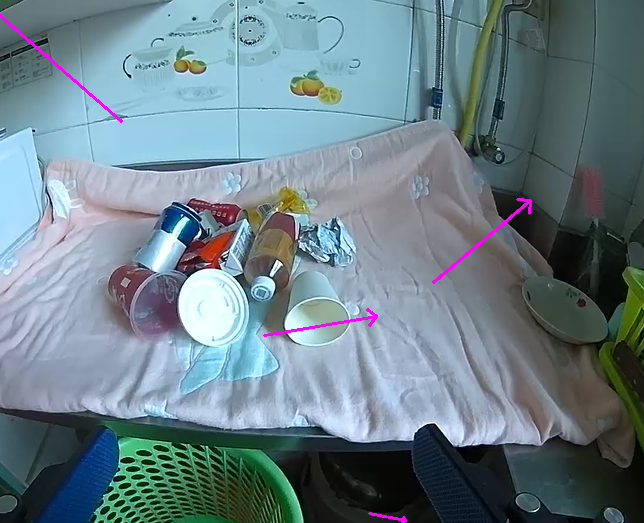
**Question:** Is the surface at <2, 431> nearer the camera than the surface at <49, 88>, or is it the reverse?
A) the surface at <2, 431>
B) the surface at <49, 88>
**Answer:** A

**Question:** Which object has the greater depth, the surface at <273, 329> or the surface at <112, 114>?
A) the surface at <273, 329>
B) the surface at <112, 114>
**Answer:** B

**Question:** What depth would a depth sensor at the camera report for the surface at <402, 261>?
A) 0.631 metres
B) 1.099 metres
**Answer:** A

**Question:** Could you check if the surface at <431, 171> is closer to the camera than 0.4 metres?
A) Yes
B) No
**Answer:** B

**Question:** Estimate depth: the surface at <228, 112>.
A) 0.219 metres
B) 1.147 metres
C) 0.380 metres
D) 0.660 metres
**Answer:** D

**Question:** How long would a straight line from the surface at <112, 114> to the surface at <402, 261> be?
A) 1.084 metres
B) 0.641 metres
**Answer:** B

